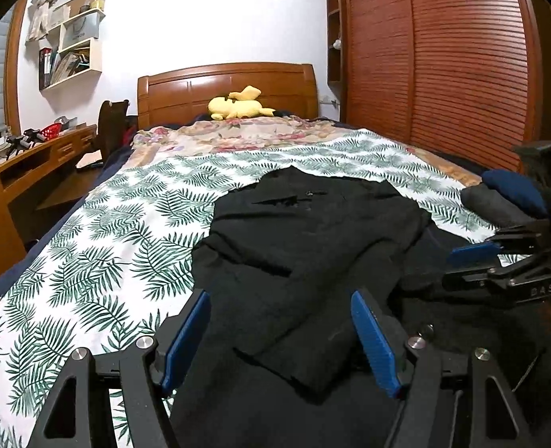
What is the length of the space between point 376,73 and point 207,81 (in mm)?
1141

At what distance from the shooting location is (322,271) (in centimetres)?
23.9

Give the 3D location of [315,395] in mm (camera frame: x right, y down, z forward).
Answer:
(30, 132, 157)

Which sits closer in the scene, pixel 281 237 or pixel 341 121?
pixel 281 237

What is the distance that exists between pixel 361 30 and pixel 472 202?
144.5cm

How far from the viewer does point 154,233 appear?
413 mm

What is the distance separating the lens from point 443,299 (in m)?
0.229

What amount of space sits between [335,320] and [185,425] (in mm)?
152

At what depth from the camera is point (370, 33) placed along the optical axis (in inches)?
44.16

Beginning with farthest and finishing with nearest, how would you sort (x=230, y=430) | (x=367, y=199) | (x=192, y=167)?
(x=192, y=167), (x=367, y=199), (x=230, y=430)

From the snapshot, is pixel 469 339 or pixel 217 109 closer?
pixel 469 339

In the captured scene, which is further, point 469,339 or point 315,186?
point 315,186

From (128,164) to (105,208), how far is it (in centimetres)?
48.6

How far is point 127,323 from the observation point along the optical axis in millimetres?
235

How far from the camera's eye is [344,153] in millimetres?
864

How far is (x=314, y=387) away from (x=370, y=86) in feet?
5.176

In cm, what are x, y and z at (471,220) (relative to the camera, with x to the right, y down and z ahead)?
(43.9, -1.4, 42.7)

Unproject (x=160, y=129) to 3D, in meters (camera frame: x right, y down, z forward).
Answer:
(-0.707, -0.587, 1.335)

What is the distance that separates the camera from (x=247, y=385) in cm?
16.5

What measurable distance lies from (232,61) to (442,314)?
77.93 inches

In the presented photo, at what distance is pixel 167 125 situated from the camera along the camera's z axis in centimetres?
143.3

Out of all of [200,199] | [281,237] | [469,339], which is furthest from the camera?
[200,199]

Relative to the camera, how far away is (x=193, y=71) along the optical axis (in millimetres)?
1480
